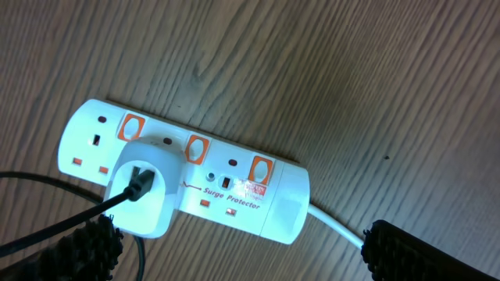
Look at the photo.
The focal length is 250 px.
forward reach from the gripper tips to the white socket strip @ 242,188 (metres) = 0.10
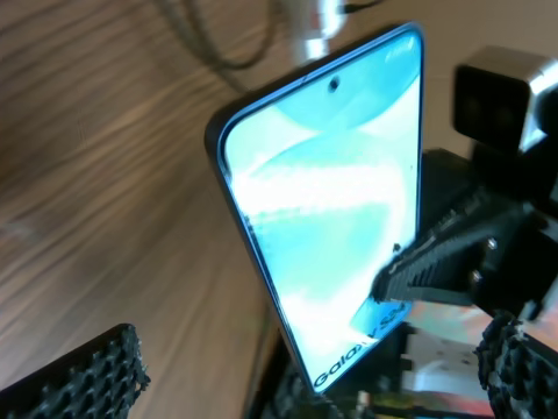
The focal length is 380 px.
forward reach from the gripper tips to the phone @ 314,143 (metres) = 0.03
